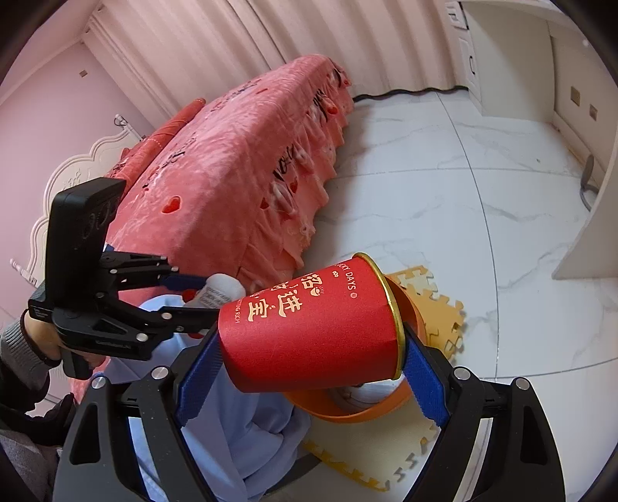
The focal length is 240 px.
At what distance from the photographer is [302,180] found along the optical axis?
742 mm

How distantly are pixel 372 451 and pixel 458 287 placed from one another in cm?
49.8

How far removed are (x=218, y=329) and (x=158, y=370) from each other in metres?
0.040

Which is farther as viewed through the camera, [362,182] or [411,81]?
[411,81]

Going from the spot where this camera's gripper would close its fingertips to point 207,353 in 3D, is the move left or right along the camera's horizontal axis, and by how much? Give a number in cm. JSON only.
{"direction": "left", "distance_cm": 4.3}

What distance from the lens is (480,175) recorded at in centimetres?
72.4

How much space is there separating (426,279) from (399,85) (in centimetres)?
145.5

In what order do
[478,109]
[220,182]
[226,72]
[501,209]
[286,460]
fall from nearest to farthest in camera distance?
1. [286,460]
2. [220,182]
3. [501,209]
4. [478,109]
5. [226,72]

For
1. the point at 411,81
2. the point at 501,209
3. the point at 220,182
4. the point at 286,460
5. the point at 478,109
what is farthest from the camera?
the point at 411,81

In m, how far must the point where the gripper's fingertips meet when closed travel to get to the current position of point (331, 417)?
0.188

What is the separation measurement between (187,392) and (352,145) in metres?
1.310

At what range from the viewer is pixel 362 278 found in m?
0.107

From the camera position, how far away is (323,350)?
97mm

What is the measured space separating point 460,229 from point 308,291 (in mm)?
761

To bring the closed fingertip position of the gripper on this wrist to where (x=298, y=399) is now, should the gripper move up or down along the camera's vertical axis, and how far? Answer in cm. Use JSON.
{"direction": "down", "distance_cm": 15.4}

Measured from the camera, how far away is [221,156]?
48.3 cm

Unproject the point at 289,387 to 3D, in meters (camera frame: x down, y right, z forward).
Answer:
(0.061, -0.009, 0.104)

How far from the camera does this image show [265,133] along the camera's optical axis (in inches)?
22.69

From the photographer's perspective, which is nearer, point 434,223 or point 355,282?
point 355,282

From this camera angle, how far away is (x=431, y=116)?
1.049 metres

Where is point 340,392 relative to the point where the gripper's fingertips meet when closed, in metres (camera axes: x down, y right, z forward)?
(0.263, 0.074, 0.357)

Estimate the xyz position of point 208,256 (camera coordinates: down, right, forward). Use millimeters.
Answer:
(-11, -196, 441)

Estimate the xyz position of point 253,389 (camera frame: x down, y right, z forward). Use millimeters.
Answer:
(63, -27, 105)

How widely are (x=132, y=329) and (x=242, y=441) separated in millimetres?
238

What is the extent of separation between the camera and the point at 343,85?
1076 millimetres

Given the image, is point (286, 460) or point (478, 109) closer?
point (286, 460)

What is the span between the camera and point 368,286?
0.340ft
